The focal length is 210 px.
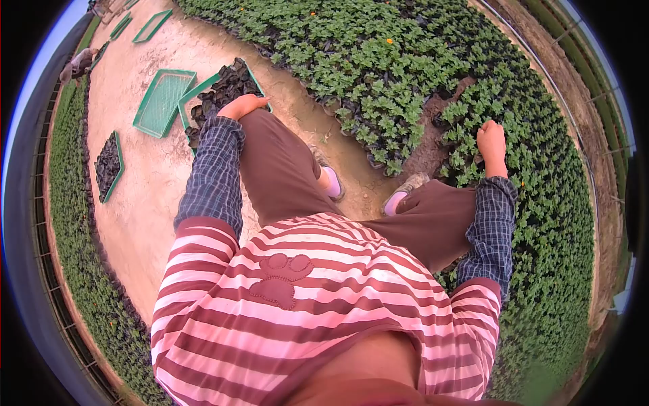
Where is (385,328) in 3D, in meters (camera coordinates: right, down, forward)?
(0.056, 0.111, 0.156)

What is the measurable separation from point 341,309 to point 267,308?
70mm

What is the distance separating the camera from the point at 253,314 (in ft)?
0.533

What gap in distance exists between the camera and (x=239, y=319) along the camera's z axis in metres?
0.155

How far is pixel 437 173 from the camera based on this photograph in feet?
2.425

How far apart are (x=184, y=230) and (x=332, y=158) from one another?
2.144 ft

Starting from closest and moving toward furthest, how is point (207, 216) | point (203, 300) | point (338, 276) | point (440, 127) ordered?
point (203, 300), point (338, 276), point (207, 216), point (440, 127)

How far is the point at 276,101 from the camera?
2.737 feet

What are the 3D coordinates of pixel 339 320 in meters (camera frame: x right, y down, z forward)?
(0.015, 0.106, 0.169)

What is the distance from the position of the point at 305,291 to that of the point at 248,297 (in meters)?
0.057

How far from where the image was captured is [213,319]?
0.149 m

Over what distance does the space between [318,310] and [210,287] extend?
0.112 m

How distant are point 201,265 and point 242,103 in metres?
0.361

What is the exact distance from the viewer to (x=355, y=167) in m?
0.820

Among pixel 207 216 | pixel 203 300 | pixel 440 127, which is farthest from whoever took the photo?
pixel 440 127

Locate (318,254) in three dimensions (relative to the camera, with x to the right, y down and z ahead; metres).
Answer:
(-0.006, 0.061, 0.249)

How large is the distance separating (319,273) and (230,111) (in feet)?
1.199

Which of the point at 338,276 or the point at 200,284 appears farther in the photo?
the point at 338,276

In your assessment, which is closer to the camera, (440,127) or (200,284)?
(200,284)

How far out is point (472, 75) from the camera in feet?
2.498

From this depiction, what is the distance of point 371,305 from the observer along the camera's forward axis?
0.193 meters

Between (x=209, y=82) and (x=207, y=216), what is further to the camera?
(x=209, y=82)

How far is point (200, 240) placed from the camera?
0.223m
